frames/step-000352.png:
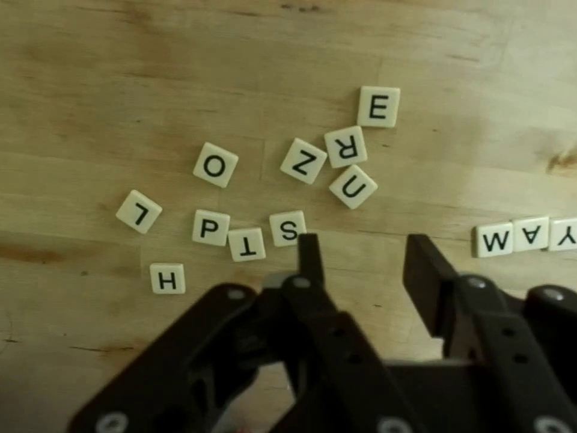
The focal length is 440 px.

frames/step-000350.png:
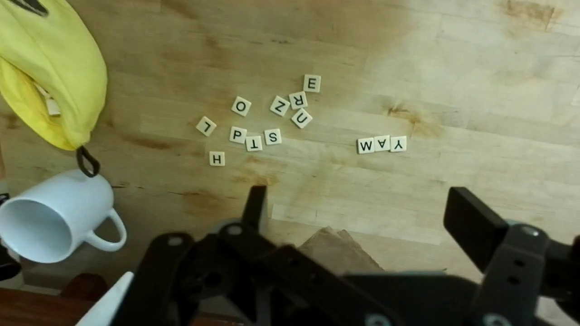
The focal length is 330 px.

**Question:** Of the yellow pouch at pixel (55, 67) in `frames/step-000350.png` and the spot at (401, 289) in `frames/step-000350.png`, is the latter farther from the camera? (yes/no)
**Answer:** no

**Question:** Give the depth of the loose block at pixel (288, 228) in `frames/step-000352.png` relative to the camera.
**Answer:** 241 mm

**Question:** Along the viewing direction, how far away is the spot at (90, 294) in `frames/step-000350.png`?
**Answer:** 460 mm

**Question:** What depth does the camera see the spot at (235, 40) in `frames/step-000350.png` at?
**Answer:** 366 mm

